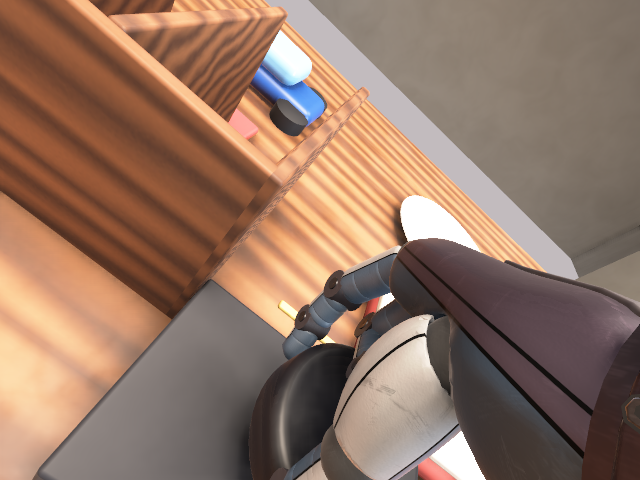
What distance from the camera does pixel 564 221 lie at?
4177 millimetres

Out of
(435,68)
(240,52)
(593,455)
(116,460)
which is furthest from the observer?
(435,68)

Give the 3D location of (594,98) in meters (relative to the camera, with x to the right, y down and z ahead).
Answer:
(2.739, -1.412, 3.435)

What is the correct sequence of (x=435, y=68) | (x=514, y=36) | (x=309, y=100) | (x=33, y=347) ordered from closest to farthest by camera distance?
(x=33, y=347) < (x=309, y=100) < (x=514, y=36) < (x=435, y=68)

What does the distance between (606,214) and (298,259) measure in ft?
16.331

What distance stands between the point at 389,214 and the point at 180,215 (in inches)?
13.04

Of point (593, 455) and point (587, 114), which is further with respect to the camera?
point (587, 114)

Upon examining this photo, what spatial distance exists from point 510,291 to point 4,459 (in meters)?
0.195

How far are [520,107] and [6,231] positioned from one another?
4.420 m

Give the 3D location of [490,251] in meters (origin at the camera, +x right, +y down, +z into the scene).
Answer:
(0.293, 0.020, 0.592)

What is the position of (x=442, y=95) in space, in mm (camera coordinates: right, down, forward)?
(1371, -1617, 3853)

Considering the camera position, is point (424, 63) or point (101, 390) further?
point (424, 63)

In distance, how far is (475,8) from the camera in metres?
3.348

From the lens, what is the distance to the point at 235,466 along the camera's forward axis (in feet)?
0.474

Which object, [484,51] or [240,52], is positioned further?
[484,51]

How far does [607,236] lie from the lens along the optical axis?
4.113 meters

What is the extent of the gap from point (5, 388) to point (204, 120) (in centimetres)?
14.6

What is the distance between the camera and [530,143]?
12.580 feet

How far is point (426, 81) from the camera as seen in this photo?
12.559 feet

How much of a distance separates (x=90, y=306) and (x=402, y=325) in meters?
0.179

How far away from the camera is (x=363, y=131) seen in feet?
1.803

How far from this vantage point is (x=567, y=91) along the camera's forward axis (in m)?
3.473

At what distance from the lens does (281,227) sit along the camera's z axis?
311 mm
